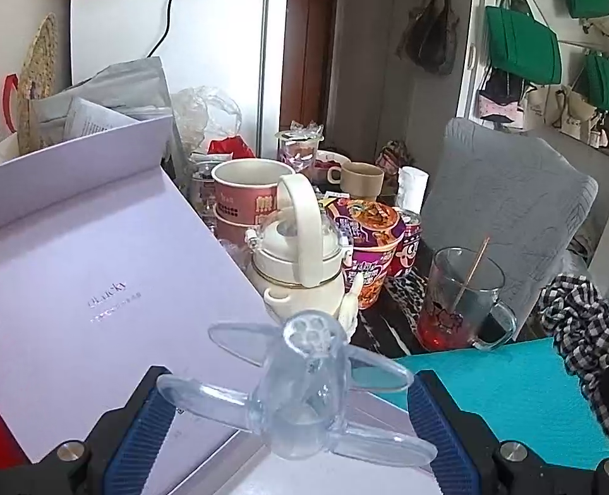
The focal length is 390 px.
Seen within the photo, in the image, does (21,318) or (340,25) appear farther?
(340,25)

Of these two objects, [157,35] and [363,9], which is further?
[363,9]

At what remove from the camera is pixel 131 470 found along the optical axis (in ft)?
0.23

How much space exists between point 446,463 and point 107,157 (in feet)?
0.98

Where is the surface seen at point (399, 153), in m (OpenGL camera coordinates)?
(0.613, 0.604, -2.397)

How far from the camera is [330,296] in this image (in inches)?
13.27

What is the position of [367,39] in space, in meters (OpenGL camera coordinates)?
(0.550, 1.782, -2.954)

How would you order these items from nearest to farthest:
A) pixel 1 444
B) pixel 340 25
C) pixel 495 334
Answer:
1. pixel 1 444
2. pixel 495 334
3. pixel 340 25

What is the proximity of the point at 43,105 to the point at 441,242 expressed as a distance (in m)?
0.83

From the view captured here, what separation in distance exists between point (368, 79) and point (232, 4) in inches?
101.05

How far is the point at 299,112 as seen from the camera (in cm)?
381.7

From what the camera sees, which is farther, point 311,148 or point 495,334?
point 311,148

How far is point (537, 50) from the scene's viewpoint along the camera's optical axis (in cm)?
141.6

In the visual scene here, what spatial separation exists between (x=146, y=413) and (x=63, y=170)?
0.23 metres

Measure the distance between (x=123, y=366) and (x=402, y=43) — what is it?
2376mm

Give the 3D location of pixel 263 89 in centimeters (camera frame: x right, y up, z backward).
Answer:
(-9.5, 38.1, -87.6)

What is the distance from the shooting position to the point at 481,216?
2.580ft

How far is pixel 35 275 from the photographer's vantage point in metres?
0.22

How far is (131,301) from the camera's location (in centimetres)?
25.4

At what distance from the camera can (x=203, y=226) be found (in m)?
0.33

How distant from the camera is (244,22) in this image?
776 millimetres

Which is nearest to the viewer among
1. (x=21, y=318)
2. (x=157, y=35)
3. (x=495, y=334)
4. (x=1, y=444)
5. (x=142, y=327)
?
(x=1, y=444)

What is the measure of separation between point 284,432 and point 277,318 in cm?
23.9
